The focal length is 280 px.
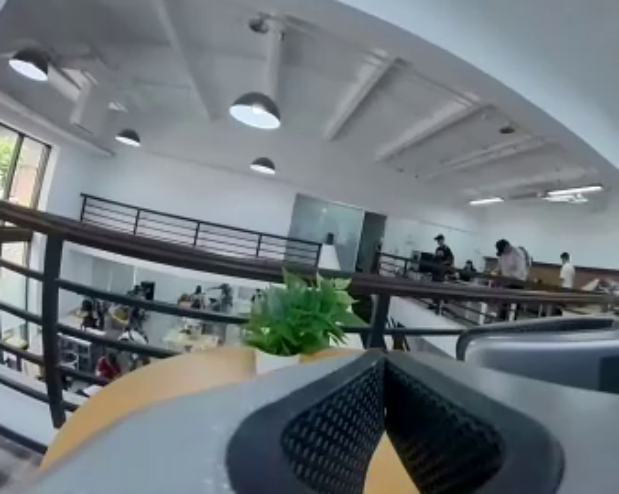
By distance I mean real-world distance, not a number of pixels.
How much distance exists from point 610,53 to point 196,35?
5245mm

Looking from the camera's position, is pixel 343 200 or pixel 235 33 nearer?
pixel 235 33

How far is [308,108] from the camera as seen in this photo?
212.05 inches

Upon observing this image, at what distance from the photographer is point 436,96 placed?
3.789 meters

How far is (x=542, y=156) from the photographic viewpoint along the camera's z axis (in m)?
3.908

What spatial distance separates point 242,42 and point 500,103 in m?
3.761

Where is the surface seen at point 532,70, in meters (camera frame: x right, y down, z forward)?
(1.406, -1.171, 1.207)

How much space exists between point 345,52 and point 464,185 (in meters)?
4.869

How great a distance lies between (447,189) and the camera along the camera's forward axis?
6620 mm

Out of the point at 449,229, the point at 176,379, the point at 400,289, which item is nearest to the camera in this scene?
the point at 176,379

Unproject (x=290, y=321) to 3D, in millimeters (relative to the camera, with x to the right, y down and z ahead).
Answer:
(-44, 159, 606)

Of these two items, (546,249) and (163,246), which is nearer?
(163,246)

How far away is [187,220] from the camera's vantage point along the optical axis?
640.8cm

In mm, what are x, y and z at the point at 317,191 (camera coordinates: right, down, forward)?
(172, -1339, 6633)

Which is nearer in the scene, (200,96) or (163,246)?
(163,246)

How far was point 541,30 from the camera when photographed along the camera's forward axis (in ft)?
3.976

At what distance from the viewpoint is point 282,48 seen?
3.580 metres

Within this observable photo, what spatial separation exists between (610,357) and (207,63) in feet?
18.160

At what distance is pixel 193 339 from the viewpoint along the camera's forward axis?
4.288m

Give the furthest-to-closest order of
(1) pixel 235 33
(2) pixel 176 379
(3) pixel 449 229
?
(3) pixel 449 229 → (1) pixel 235 33 → (2) pixel 176 379

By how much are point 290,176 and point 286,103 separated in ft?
5.782

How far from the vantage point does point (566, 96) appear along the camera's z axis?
50.41 inches

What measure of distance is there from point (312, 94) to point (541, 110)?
435.0 centimetres
